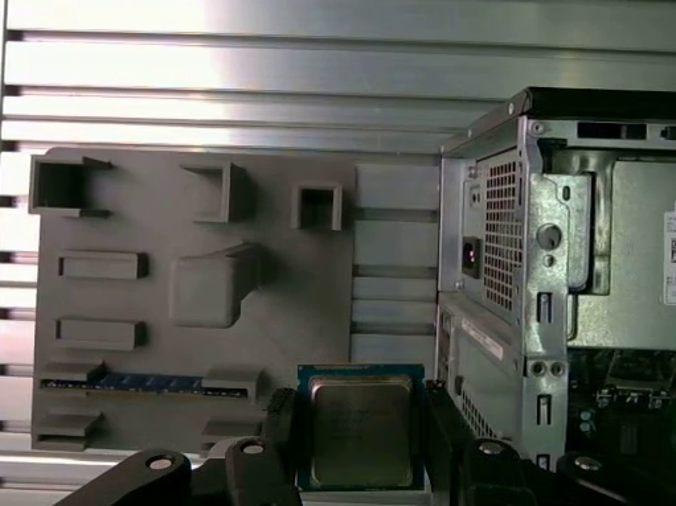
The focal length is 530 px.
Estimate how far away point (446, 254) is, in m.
0.357
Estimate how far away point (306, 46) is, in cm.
37.2
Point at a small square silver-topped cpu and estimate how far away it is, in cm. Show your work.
Pixel: (361, 412)
Edges: (361, 377), (361, 488)
Size in the image = 488 − 377 = 111 px
Physical size ≈ 3.1 cm
Distance = focal length × physical size ÷ size in the image = 530 × 3.1 ÷ 111 = 14.8 cm
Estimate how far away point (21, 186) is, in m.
0.371
